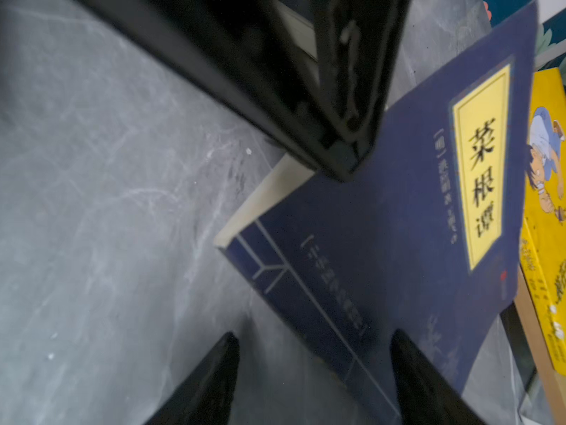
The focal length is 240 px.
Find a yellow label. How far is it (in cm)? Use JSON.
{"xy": [481, 109], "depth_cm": 10.8}
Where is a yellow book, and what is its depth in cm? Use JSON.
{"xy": [564, 264], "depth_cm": 19.2}
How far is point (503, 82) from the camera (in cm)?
10.8
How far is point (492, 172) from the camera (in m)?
0.129
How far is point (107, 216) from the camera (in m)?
0.093
